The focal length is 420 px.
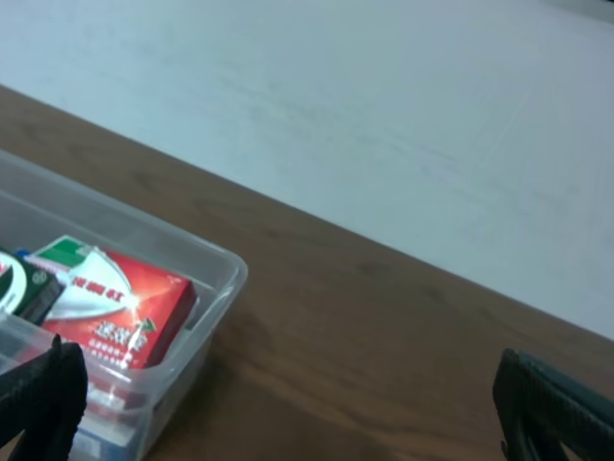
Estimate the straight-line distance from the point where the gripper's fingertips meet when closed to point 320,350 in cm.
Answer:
30.0

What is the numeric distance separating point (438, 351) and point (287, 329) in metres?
0.168

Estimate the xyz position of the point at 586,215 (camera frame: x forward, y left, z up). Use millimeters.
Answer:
(541, -356, 19)

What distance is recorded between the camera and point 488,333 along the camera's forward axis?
507 millimetres

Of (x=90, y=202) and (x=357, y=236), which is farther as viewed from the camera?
(x=357, y=236)

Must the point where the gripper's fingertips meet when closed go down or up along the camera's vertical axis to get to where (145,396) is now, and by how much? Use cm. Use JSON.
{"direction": "down", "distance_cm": 4.6}

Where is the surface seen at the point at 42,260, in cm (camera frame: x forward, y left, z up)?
(28.1, 18.5, -2.1)

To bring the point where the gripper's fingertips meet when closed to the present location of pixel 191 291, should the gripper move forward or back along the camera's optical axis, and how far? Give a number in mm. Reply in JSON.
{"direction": "forward", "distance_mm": 163}

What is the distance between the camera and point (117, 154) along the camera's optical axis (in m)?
0.591

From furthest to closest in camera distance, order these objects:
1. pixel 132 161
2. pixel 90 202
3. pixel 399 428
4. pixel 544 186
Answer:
pixel 132 161 > pixel 544 186 > pixel 399 428 > pixel 90 202

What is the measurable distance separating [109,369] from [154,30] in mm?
549

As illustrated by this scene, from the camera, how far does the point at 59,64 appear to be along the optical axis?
0.647m

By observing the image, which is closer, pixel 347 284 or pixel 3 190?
pixel 3 190

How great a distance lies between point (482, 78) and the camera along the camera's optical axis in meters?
0.510

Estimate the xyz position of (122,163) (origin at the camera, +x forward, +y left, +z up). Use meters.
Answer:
(0.573, 0.261, 0.095)

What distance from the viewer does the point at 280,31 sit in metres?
0.543

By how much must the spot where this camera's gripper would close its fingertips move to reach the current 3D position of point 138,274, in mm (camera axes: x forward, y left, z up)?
(151, 97, 8)

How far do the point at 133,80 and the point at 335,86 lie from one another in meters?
0.314

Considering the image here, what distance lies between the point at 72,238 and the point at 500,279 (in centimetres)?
54.1

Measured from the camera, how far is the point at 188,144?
637 millimetres

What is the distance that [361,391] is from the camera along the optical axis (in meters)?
0.357

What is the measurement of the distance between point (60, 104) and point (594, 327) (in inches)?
34.96

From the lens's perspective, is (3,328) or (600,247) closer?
(3,328)

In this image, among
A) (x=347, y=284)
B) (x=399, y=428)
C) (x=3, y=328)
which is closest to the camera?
(x=3, y=328)

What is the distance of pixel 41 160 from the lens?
1.664 ft

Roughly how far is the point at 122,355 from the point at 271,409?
0.134 m

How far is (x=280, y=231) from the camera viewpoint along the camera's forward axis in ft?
1.818
